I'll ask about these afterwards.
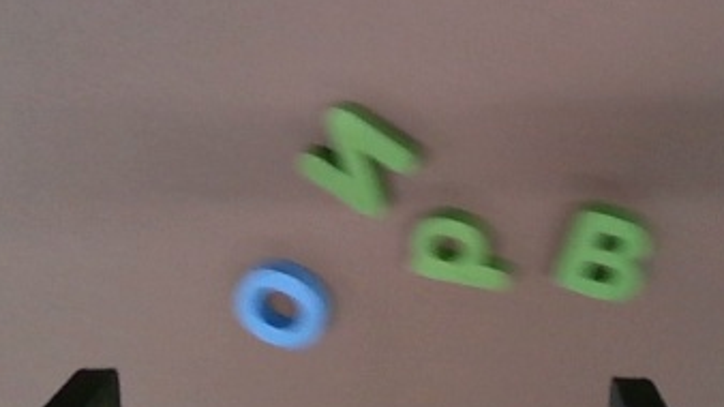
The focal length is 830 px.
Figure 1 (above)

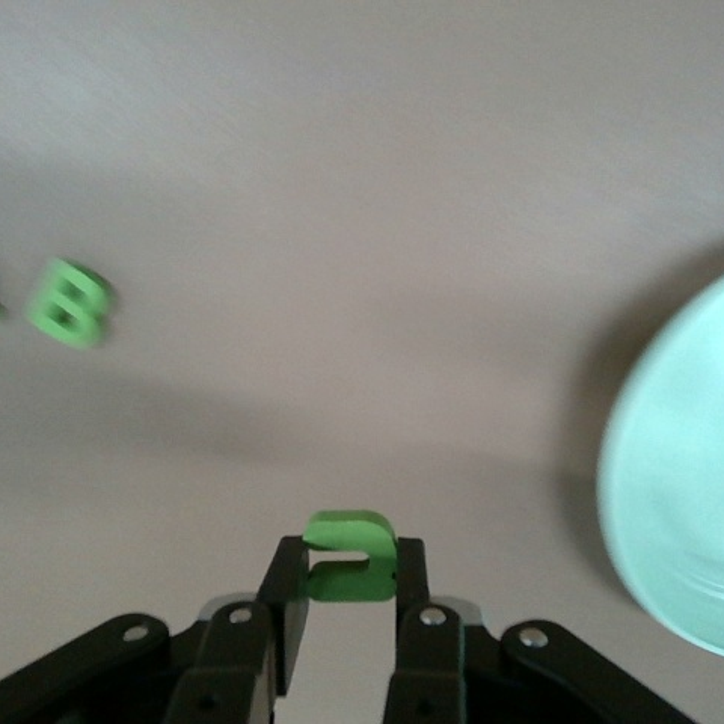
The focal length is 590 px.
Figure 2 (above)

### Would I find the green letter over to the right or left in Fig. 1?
right

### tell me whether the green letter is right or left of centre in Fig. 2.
left

